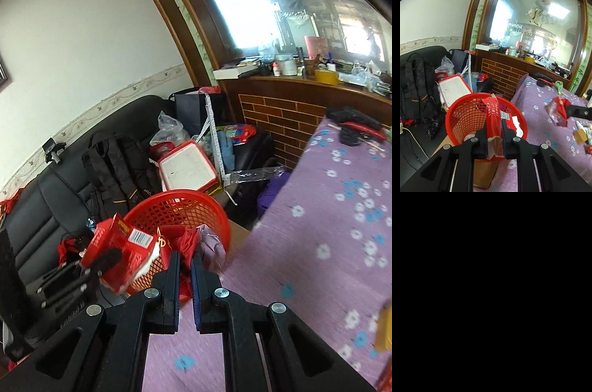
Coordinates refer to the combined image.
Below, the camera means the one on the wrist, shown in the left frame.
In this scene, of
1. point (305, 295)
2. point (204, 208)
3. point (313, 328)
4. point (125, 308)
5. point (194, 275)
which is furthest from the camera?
point (204, 208)

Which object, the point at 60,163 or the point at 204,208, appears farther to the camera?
the point at 60,163

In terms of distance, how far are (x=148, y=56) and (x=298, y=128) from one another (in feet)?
3.85

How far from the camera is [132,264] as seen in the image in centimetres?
19.4

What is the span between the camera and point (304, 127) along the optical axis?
2.458 ft

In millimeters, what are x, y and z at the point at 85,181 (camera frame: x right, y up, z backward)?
(-620, 92, -907)

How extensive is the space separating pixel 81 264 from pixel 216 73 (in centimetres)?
114.6

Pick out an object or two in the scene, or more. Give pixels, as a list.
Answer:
- crumpled red-and-pink foil wrapper (175,241)

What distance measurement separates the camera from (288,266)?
0.22m

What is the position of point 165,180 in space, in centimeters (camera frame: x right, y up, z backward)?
(-14.1, 7.1, -84.1)

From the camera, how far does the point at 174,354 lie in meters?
0.17

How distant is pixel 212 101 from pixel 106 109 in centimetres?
71.7

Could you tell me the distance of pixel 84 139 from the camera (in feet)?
3.13

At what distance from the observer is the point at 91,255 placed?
6.96 inches

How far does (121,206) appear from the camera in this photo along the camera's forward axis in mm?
798

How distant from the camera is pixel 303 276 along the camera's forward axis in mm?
202

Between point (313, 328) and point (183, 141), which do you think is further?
point (183, 141)

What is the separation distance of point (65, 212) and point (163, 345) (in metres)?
0.97
